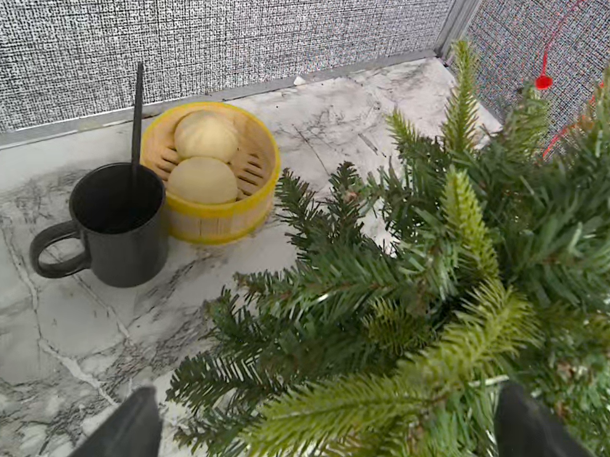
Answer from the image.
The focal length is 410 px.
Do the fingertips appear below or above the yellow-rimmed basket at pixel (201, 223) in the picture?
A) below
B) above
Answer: A
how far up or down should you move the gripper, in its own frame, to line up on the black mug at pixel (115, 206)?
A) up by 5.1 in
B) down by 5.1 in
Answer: B
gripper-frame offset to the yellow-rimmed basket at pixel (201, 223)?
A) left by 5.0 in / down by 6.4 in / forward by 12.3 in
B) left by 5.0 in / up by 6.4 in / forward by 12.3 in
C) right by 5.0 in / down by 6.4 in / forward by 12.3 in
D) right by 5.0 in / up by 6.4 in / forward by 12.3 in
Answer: A
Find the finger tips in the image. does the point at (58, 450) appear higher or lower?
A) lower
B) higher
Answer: A
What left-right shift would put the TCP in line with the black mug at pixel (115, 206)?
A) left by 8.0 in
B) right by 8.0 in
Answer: A
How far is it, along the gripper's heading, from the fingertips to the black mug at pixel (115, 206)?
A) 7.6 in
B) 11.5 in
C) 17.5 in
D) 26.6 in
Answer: B
